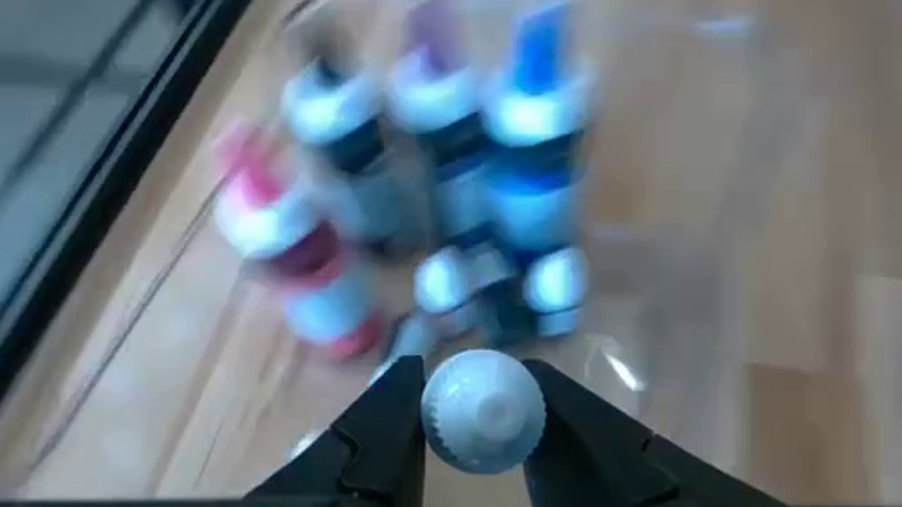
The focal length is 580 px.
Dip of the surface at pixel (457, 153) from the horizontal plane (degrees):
85
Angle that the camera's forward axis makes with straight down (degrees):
34
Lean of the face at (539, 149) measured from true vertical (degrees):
12
